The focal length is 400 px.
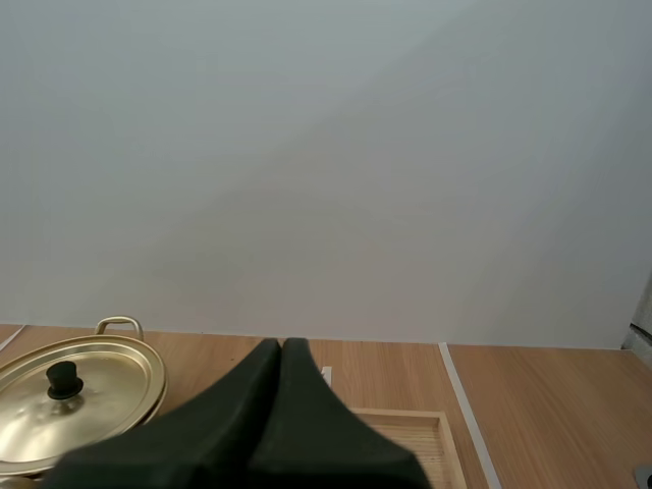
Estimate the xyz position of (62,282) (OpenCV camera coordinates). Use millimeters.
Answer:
(-379, 49, 557)

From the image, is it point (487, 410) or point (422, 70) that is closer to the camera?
point (422, 70)

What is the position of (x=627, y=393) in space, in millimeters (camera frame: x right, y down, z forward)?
(371, 180, 486)

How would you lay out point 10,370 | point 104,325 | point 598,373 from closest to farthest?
point 10,370, point 104,325, point 598,373

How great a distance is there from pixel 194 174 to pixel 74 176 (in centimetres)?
15.3

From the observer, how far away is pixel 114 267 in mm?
544

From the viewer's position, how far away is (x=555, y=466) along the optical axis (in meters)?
0.39

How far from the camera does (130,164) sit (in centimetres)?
48.1

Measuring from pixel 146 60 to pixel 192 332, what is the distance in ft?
1.20

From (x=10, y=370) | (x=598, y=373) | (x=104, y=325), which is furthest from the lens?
(x=598, y=373)

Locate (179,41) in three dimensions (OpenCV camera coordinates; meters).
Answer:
(-0.160, -0.223, 0.421)

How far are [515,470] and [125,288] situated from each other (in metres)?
0.53

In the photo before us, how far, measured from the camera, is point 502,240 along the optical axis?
507 millimetres

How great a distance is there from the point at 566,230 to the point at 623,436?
24.0 cm

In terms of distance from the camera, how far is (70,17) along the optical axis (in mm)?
415

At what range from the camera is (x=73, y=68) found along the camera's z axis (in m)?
0.44

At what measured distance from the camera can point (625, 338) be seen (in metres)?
0.56

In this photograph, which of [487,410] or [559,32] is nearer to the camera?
[559,32]

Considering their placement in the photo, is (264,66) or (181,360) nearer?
(264,66)

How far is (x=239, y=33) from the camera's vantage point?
1.364 ft

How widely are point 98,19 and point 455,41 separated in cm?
37.9

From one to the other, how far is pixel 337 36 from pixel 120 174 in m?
0.31

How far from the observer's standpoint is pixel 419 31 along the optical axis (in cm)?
40.9
